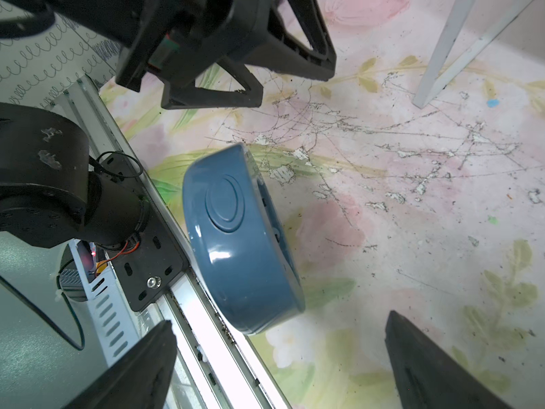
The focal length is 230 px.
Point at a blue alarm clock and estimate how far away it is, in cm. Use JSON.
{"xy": [238, 241], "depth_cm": 11.2}
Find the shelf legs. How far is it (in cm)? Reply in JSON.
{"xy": [439, 53], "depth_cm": 18.8}
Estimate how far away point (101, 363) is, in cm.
22.9
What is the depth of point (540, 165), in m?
0.203
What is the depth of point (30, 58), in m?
0.351
